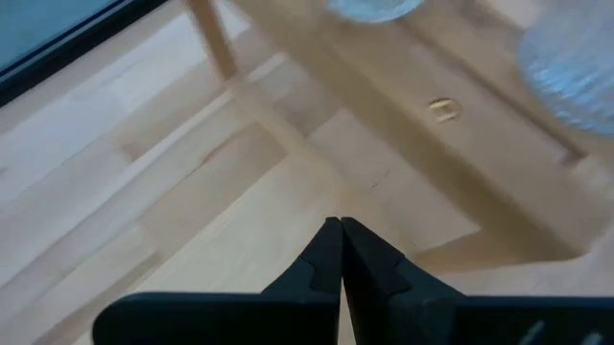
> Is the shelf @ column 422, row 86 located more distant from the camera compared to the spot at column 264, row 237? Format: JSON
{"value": false}
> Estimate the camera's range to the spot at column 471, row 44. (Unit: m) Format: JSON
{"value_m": 0.111}
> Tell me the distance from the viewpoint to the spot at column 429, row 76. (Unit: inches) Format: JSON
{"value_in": 4.2}
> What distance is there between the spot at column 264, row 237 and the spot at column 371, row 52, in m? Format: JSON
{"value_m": 0.185}
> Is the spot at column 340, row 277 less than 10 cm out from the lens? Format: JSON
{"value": true}
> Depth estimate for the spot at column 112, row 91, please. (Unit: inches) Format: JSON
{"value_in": 12.2}
